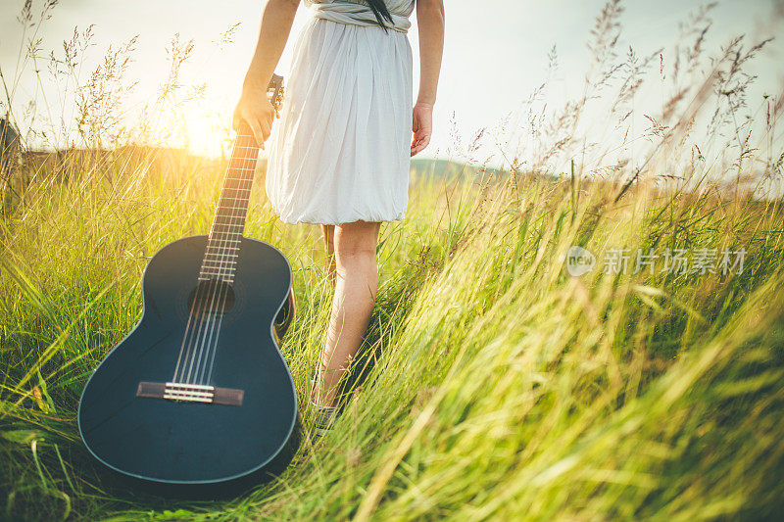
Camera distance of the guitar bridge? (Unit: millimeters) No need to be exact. 896 mm
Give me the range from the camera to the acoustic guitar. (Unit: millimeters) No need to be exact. 940 mm
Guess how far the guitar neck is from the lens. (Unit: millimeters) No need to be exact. 1124 mm
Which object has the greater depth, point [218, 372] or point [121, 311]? point [121, 311]
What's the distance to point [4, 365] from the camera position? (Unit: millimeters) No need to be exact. 1097 mm
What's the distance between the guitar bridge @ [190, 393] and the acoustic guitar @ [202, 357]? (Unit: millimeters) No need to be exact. 74 mm
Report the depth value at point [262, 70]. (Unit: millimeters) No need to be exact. 1063 mm
